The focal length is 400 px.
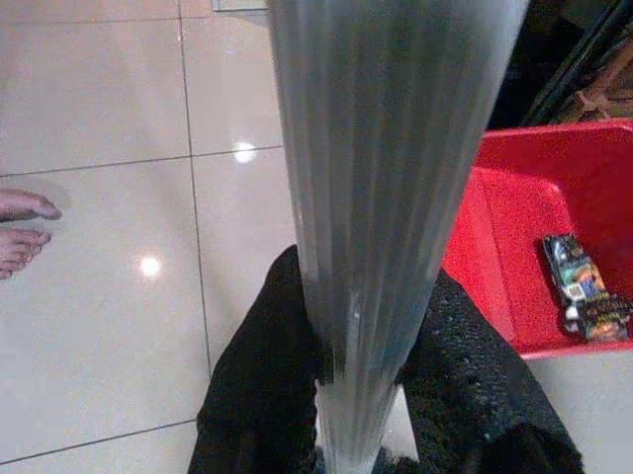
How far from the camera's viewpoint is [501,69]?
0.051m

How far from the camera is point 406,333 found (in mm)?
66

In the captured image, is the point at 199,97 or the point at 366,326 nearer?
the point at 366,326

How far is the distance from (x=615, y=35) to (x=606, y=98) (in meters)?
0.116

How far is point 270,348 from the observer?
0.208 ft

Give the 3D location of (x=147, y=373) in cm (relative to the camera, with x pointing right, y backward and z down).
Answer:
(-29.8, -69.2, 23.6)

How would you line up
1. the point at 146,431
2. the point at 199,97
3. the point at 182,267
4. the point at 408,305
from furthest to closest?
1. the point at 199,97
2. the point at 182,267
3. the point at 146,431
4. the point at 408,305

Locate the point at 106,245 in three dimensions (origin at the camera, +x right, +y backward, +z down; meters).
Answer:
(-0.429, -0.803, 0.017)

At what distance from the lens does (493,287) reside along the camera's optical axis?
582 millimetres

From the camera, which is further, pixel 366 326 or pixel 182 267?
pixel 182 267

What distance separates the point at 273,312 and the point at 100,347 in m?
0.764

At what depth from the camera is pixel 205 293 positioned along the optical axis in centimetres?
77.3

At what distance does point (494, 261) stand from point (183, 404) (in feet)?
1.806

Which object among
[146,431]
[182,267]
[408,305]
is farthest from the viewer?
[182,267]

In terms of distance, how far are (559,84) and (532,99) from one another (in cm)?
5.9

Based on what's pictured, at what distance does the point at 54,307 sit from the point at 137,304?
147 mm

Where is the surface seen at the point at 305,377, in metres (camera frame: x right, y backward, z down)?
(-0.002, -0.064, 0.022)

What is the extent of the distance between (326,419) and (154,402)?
0.671m

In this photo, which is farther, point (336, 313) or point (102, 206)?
point (102, 206)

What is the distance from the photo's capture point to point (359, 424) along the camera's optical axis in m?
0.096

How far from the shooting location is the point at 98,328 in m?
0.722

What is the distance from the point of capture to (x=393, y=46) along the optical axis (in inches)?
1.81

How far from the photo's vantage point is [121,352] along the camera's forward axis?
706mm
